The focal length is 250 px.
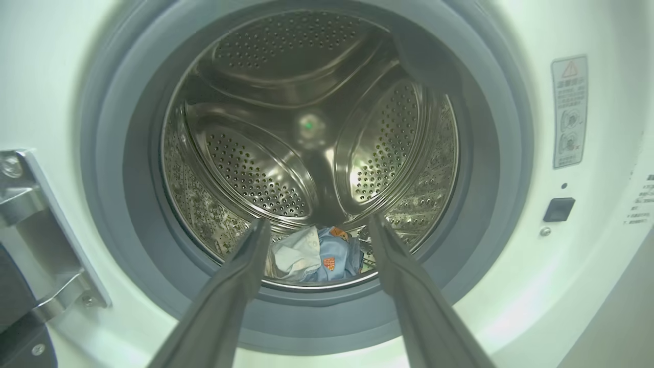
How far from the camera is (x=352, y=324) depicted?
0.847ft

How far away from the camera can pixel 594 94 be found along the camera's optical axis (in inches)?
6.22

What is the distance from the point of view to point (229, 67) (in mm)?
403

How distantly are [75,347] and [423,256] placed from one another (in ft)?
1.109

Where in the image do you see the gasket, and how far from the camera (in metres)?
(480, 153), 0.192 metres

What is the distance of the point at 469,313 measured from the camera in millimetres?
246

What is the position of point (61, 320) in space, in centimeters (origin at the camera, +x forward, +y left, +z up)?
(19.1, 21.8, -11.8)

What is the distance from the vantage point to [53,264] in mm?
166

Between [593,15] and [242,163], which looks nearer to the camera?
[593,15]

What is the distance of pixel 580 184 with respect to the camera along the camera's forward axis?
0.189m

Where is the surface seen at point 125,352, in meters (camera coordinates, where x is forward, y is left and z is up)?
(0.223, 0.188, -0.165)

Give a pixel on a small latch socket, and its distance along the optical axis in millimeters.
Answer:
[558, 208], 197 millimeters

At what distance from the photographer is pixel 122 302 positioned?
0.205 m

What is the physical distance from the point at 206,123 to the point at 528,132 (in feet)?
1.547

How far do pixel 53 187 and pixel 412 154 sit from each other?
52.7cm

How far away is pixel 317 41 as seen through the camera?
0.384 metres

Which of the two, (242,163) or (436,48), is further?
(242,163)

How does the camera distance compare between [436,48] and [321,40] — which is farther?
[321,40]

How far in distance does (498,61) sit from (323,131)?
34.9 centimetres
